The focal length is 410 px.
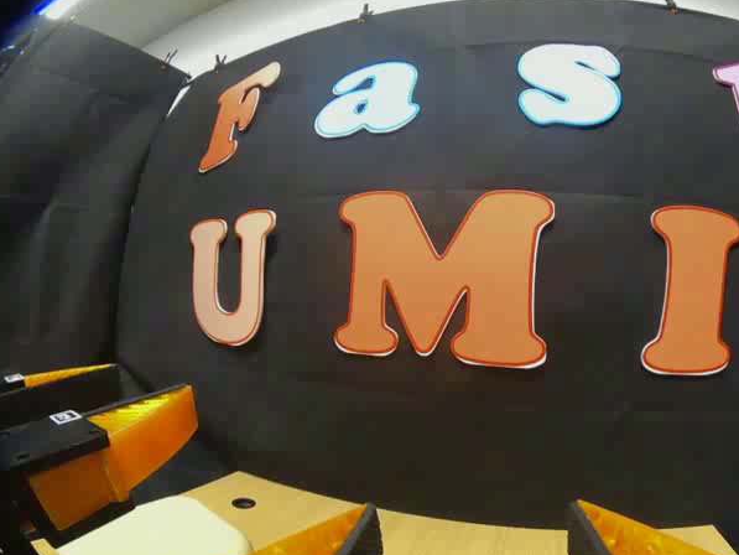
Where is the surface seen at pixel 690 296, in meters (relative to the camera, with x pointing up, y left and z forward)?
(-0.016, -0.462, 0.445)

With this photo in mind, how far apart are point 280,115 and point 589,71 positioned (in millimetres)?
643

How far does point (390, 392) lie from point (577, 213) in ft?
1.44

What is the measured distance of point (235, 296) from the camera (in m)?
0.79

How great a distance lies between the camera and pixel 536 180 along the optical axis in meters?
0.57

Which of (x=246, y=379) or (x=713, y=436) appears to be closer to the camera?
(x=713, y=436)

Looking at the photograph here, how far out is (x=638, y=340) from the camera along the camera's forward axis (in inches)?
18.69

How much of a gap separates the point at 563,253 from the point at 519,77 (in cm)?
38.4

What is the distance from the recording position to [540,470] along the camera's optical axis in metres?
0.53

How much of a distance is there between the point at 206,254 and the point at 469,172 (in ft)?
1.89

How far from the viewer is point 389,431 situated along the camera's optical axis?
63.5 centimetres

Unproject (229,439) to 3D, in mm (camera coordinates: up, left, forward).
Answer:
(-383, 333, 787)

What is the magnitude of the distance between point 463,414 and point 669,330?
357 millimetres

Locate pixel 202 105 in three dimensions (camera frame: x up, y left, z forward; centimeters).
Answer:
(56.9, 51.6, 99.1)

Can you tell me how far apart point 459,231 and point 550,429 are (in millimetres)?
381

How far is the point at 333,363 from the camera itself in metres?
0.68

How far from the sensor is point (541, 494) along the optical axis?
0.53m

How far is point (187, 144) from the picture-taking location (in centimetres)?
96.9

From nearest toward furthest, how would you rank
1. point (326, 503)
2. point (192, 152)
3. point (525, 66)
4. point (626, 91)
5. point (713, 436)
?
point (713, 436) < point (626, 91) < point (525, 66) < point (326, 503) < point (192, 152)

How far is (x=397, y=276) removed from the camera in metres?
0.64

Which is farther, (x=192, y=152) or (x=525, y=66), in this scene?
(x=192, y=152)

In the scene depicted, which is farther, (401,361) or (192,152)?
(192,152)

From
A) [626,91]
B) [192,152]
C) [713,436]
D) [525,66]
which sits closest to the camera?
[713,436]
